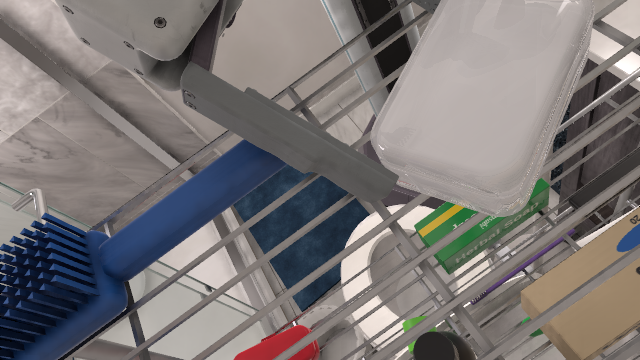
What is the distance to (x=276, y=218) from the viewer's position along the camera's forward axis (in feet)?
6.385

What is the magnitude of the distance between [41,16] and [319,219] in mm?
1434

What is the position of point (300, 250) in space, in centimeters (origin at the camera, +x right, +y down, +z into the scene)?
(-7.6, 27.7, 183.4)

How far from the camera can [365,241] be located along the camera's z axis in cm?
20.1

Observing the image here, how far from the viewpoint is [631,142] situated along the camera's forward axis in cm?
88.6

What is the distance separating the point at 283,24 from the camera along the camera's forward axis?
5.636 ft

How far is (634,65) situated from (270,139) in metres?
0.778

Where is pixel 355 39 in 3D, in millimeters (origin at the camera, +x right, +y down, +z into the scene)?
(20, -80, 265)

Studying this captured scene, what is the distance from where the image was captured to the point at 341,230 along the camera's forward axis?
1.808 meters

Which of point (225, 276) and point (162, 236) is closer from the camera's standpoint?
point (162, 236)

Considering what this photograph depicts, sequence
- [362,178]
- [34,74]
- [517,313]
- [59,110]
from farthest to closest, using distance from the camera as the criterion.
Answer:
[59,110] > [34,74] > [517,313] > [362,178]

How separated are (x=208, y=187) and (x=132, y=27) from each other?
3.25 inches

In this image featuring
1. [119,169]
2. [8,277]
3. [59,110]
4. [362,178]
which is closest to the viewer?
[362,178]

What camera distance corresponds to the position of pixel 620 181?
173 millimetres

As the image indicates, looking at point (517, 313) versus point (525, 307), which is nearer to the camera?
point (525, 307)

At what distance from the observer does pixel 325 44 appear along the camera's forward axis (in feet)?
6.148

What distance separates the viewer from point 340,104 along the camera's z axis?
2119mm

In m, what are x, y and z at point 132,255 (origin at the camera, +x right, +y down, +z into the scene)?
(-0.089, 0.036, 0.223)

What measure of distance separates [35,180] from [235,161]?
173.4cm

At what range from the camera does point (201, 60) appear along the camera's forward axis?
0.595 feet

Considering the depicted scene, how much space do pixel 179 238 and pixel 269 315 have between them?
147.7cm

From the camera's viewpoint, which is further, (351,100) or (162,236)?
(351,100)

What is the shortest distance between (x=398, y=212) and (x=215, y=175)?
89 mm
